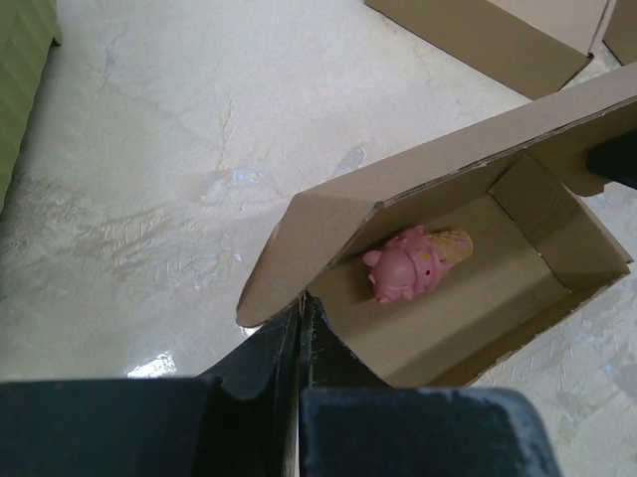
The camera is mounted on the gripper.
Operator: What distance separates the pink ice-cream toy from the camera? (Unit: millimeters) No need to be exact.
Robot: 221 millimeters
Operator: Width across the pink ice-cream toy, please. (Unit: millimeters) No need to be exact.
Robot: 39 millimeters
